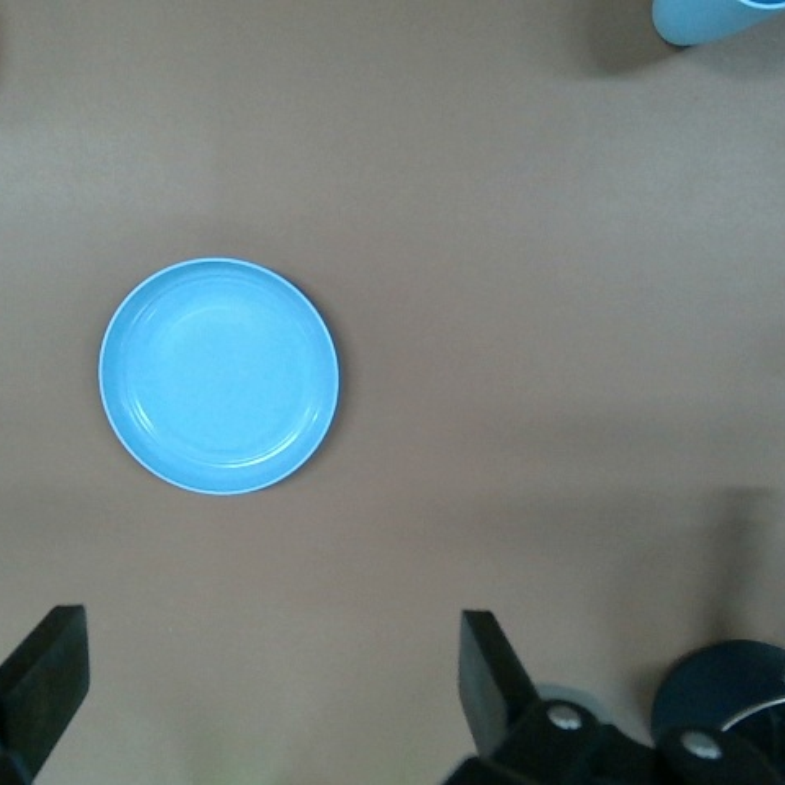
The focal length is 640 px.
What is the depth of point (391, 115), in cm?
50.6
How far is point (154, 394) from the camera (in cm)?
54.9
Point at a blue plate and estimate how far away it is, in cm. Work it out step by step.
Location: (216, 355)
Edges: (100, 376), (337, 376)
Span in the image = 337 − 100 = 237 px
Actual span ≈ 20.0 cm
Distance from the camera = focal length × actual span ÷ span in the image = 640 × 20.0 ÷ 237 = 54.0 cm
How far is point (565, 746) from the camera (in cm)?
9.7
